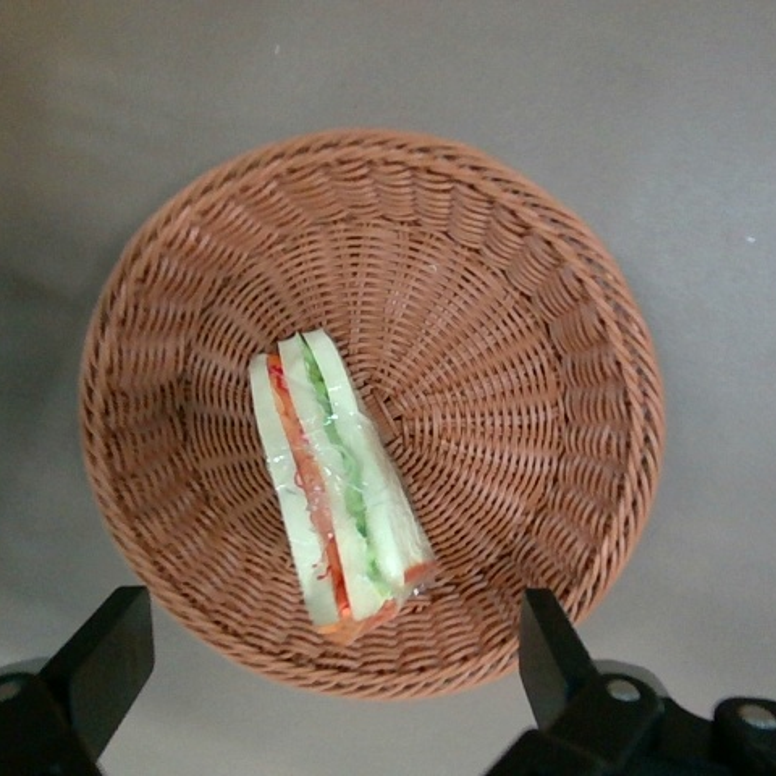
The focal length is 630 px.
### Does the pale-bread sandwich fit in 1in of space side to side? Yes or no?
No.

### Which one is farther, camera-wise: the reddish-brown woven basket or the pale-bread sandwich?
The reddish-brown woven basket.

